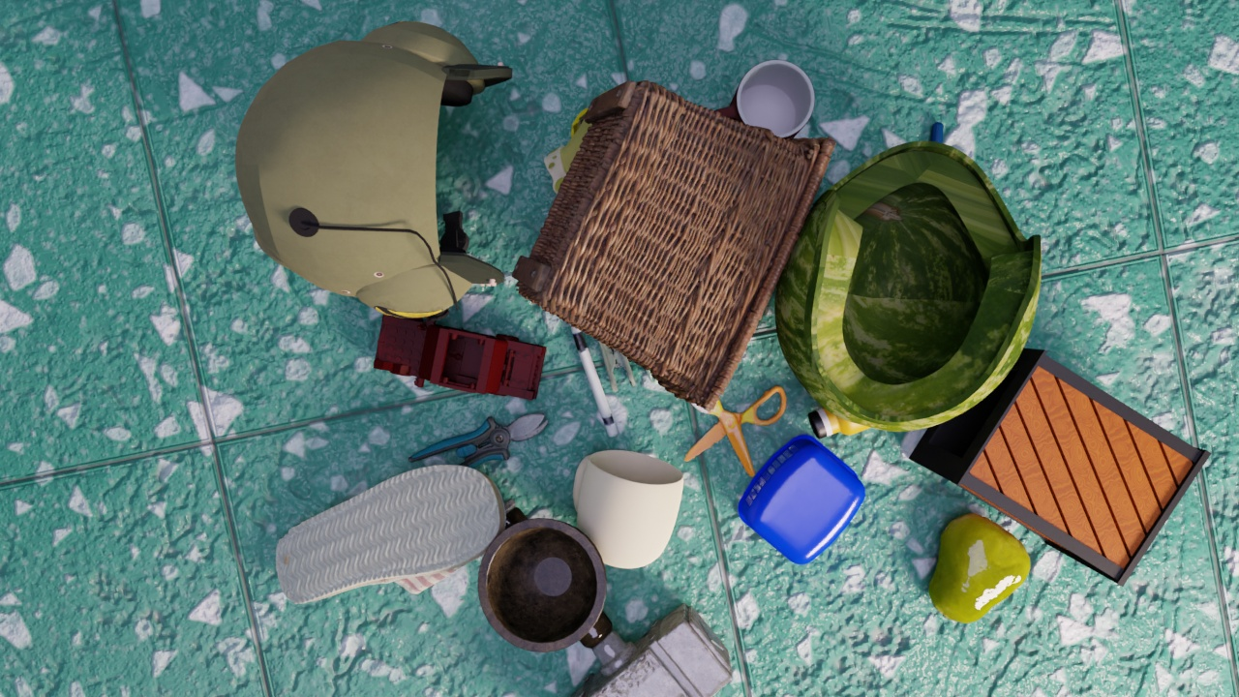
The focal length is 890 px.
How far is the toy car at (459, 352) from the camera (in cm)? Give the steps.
Edges: (377, 344), (541, 375)
Physical span across the view: about 16.7 cm
Span in pixels = sqrt((541 - 377)^2 + (375 - 344)^2) = 167 px
Depth = focal length * physical span / span in pixels = 890 * 16.7 / 167 = 89.0 cm
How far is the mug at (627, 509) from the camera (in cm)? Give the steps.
Edges: (627, 450), (627, 569)
Physical span across the view: about 11.9 cm
Span in pixels = 569 - 450 = 119 px
Depth = focal length * physical span / span in pixels = 890 * 11.9 / 119 = 89.0 cm
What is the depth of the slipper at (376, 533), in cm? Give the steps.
Edges: (284, 594), (497, 488)
Physical span across the view: about 24.0 cm
Span in pixels = sqrt((497 - 284)^2 + (594 - 488)^2) = 238 px
Depth = focal length * physical span / span in pixels = 890 * 24.0 / 238 = 89.7 cm
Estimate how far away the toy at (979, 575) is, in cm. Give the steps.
Edges: (1003, 527), (943, 614)
Physical span across the view: about 10.7 cm
Span in pixels = sqrt((1003 - 943)^2 + (614 - 527)^2) = 106 px
Depth = focal length * physical span / span in pixels = 890 * 10.7 / 106 = 89.8 cm
